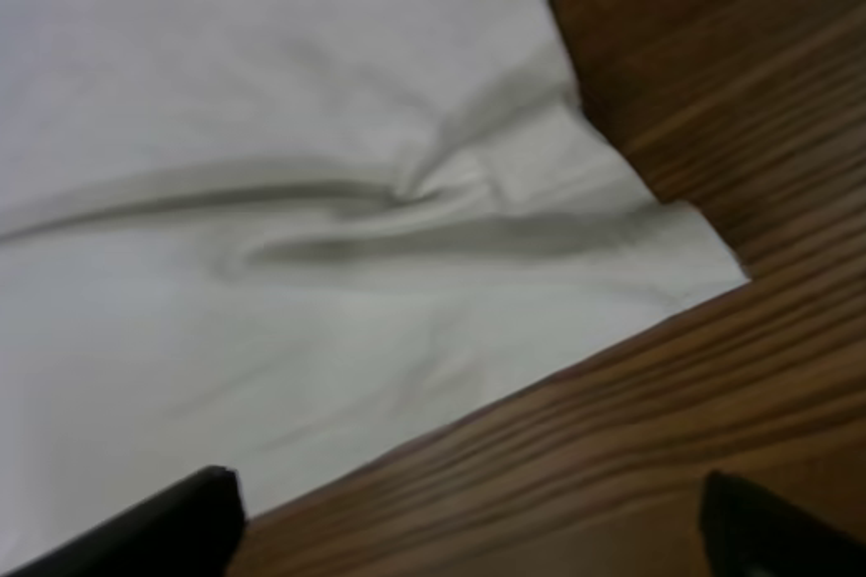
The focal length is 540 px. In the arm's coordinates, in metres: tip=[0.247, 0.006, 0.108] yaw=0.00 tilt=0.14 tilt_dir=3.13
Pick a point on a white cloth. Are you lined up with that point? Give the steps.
White cloth: at (304, 229)
Where the gripper would land: (518, 262)
Offset right in the picture ≈ -0.083 m
Offset up in the picture ≈ 0.008 m
Picture right, in the arm's axes = (cos(yaw), sin(yaw)) = (cos(0.00), sin(0.00)) = (1.000, 0.000)
Picture up, in the arm's axes = (-sin(yaw), cos(yaw)) = (0.000, 1.000)
Move = offset right * picture right + offset up * picture up = -0.083 * (1.000, 0.000) + 0.008 * (0.000, 1.000) = (-0.083, 0.008) m
New position = tip + move = (0.247, 0.006) + (-0.083, 0.008) = (0.164, 0.014) m
Length of the move = sqrt((-0.083)^2 + 0.008^2) = 0.083 m
Lined up (within 0.02 m)? 0.083 >= 0.02, so no
